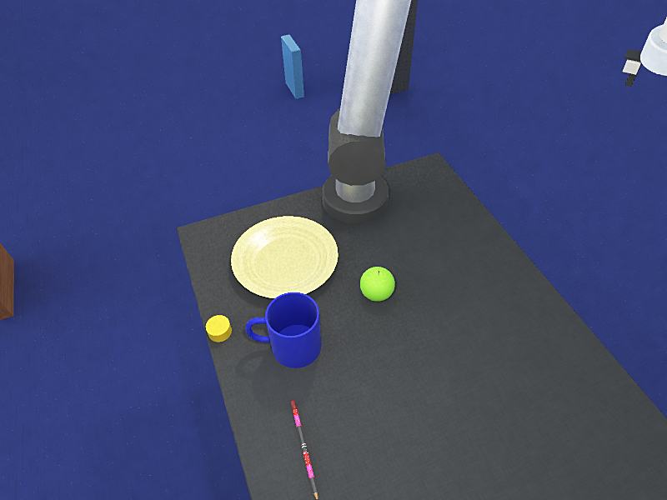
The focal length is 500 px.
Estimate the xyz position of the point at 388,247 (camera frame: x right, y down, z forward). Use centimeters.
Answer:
(10.6, -0.6, 97.7)

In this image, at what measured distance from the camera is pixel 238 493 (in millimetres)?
1403

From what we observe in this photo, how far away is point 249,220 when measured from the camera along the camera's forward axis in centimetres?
102.9

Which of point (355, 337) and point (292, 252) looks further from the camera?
point (292, 252)

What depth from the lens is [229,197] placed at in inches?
85.60

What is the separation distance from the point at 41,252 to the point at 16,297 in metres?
0.22

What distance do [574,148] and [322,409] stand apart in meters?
2.08

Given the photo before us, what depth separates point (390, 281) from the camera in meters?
0.86

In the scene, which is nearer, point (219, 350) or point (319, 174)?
point (219, 350)

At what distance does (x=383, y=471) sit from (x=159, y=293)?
4.447 feet

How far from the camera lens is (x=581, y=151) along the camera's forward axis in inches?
92.01

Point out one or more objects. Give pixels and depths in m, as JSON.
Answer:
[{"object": "mug", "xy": [291, 322], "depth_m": 0.853}, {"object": "pencil", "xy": [304, 449], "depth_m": 0.723}, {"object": "plate", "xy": [284, 257], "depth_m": 0.960}, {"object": "cylinder", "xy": [218, 328], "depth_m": 0.839}]

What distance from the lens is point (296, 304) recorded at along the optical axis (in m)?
0.81

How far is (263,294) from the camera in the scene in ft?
2.90

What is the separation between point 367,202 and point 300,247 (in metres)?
0.16

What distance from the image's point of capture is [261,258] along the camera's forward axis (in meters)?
0.96

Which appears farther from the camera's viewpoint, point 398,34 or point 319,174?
point 319,174

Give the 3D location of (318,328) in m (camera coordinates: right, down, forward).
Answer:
(-0.023, 0.123, 0.781)
